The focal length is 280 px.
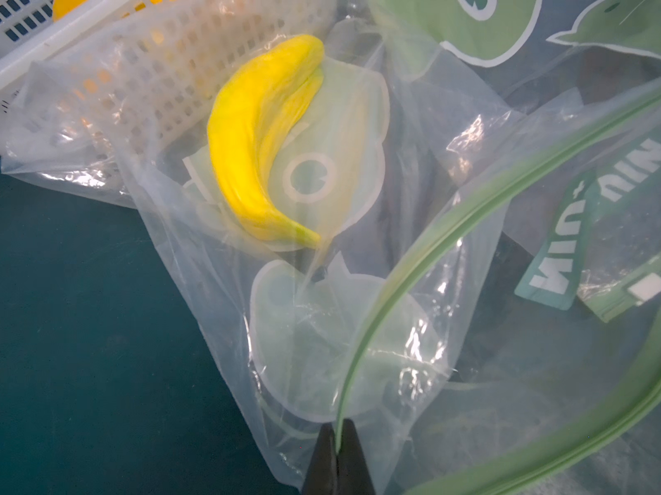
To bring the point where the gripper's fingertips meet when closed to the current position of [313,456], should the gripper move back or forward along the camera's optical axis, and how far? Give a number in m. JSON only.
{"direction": "back", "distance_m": 0.020}

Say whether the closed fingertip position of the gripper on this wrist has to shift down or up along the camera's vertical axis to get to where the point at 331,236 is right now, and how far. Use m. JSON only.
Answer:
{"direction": "up", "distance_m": 0.060}

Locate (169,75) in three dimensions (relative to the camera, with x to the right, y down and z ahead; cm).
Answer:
(-11.2, -11.2, 20.0)

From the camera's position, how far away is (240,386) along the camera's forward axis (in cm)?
16.2

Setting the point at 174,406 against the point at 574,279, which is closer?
the point at 574,279

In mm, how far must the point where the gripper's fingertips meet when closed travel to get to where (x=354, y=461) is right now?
23

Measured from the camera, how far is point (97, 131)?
0.644 feet

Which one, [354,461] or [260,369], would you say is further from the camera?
[260,369]

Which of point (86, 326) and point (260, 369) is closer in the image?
point (260, 369)

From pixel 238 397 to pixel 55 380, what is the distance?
13.3 cm

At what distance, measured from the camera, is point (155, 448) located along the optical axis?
0.160m

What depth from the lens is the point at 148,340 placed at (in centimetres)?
18.5

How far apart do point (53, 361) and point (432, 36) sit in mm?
349

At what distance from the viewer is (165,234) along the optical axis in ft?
0.668

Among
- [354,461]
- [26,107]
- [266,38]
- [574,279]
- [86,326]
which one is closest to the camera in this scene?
[354,461]

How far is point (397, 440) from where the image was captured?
13.9 centimetres

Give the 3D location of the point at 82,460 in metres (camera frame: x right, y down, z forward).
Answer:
(-0.149, 0.120, 0.165)

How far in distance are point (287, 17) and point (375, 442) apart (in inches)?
11.20

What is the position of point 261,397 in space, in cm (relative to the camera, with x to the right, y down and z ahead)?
(-3.9, 8.0, 15.6)

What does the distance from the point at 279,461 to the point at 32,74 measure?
0.235 meters

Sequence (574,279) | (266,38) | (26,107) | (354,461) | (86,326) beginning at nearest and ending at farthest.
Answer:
(354,461) → (574,279) → (26,107) → (86,326) → (266,38)

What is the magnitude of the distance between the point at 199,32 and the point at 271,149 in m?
0.088

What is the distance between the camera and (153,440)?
6.38 inches

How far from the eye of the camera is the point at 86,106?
0.176 meters

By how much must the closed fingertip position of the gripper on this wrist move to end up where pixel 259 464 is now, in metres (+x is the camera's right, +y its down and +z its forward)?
(-0.041, 0.057, 0.054)

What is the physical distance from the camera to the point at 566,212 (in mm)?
149

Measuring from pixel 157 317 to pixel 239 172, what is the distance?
11.1cm
